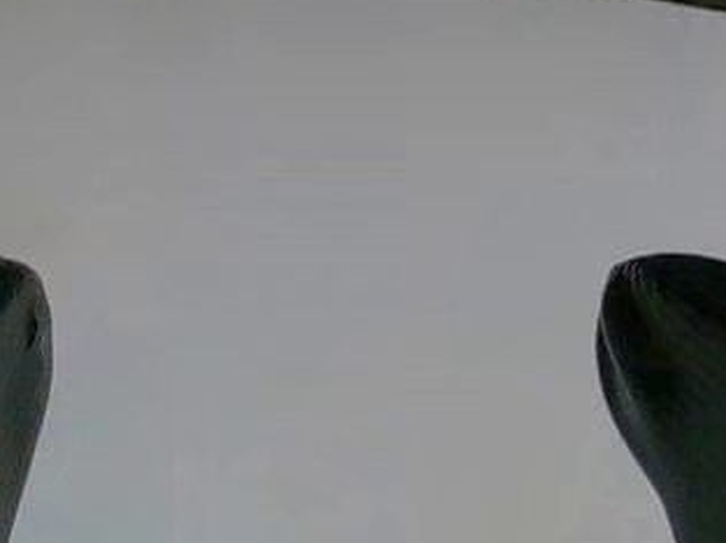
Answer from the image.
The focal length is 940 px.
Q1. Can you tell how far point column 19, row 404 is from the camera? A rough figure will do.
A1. 4in

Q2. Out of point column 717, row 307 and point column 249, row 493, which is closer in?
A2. point column 717, row 307

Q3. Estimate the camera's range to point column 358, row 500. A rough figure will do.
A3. 9in

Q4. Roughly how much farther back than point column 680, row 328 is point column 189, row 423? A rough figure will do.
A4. 6in

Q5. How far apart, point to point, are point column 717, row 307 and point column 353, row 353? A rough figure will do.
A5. 8in

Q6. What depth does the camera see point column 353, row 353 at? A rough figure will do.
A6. 11in

